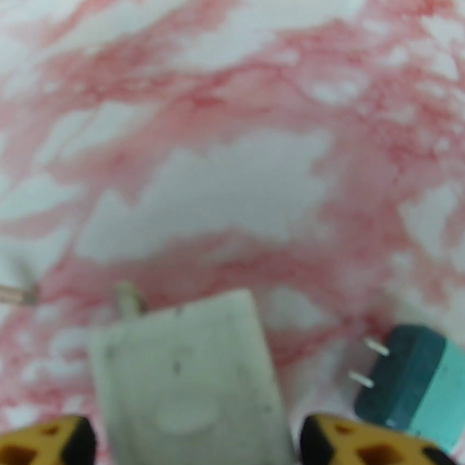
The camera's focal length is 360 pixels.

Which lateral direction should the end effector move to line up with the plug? right
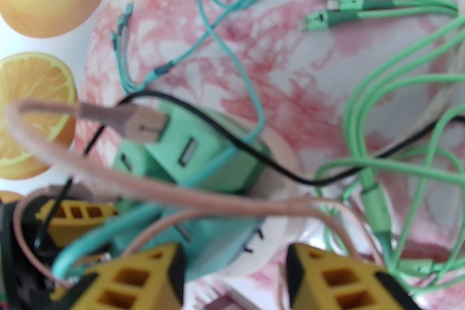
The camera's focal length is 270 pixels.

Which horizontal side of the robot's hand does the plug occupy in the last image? left
